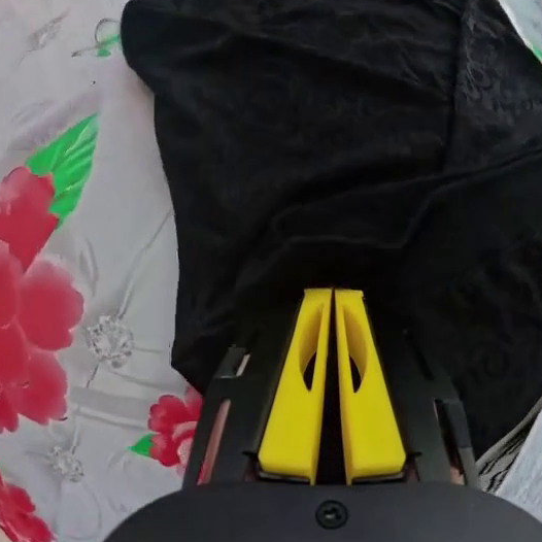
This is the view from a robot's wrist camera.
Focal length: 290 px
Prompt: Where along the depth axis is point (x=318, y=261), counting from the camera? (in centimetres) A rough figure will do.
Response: Roughly 16 cm.

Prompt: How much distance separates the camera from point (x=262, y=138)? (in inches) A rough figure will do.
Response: It's 6 in away.

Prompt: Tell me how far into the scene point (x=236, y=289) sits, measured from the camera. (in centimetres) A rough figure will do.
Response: 16 cm, roughly.

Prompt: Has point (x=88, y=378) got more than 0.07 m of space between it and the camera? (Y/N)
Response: Y

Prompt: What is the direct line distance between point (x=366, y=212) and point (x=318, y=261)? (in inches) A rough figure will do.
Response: Roughly 2 in in a straight line.

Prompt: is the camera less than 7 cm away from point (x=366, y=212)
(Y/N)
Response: N

